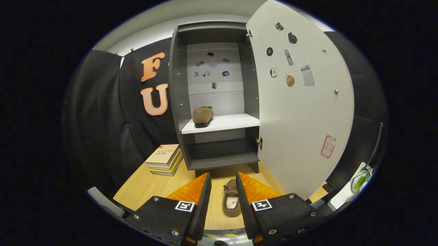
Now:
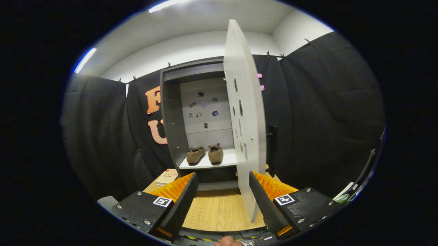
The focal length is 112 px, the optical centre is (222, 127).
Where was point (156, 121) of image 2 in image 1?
[150, 89]
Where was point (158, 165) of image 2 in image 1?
[149, 143]
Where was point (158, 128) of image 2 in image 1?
[152, 97]
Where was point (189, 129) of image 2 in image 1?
[193, 89]
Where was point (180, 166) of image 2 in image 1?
[183, 129]
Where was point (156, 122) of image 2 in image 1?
[151, 89]
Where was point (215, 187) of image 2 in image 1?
[228, 160]
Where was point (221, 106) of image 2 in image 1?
[232, 67]
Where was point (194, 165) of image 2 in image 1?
[203, 126]
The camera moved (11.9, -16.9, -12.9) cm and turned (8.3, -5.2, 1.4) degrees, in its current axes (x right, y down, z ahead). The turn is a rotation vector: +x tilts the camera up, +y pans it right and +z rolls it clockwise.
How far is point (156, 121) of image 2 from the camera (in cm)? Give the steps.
Same point in image 1: (150, 89)
Lens distortion: too large to triangulate
Depth by eye ≈ 95.2 cm
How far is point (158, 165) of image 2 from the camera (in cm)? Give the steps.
Same point in image 1: (149, 143)
Lens distortion: too large to triangulate
Depth by eye ≈ 101.7 cm
